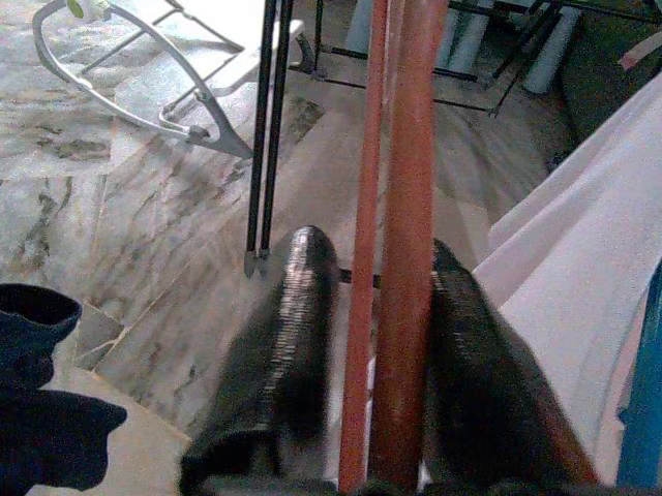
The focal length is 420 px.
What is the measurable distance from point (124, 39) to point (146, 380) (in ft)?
3.10

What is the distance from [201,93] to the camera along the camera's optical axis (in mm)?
847

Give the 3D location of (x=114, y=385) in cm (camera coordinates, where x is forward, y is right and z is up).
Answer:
(69.9, -36.0, -23.5)

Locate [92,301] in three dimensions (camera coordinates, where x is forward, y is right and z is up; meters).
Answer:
(0.770, -0.436, -0.104)

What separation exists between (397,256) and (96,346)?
803mm

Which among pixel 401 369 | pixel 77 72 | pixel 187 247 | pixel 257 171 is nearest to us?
pixel 401 369

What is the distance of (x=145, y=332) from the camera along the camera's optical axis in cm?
75.4

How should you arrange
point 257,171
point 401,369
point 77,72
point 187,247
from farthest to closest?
point 77,72 → point 187,247 → point 257,171 → point 401,369

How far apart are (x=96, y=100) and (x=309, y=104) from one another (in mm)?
526

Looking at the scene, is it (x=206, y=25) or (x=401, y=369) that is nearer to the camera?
(x=401, y=369)

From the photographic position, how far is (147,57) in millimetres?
1139

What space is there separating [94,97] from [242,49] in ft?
1.40

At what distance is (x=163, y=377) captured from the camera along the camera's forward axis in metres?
0.72

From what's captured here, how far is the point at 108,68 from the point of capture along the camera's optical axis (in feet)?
3.59

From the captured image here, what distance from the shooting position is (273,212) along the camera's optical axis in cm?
92.6

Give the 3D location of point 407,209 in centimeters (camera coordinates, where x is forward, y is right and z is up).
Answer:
(6.6, 1.2, 0.6)

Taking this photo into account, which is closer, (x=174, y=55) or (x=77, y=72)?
(x=174, y=55)

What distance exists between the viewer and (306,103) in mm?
1122

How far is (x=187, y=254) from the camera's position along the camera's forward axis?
33.29 inches

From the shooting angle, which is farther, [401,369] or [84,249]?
[84,249]

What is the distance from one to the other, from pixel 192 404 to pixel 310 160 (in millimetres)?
596

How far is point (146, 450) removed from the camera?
65.6 cm

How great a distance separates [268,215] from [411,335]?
27.48 inches
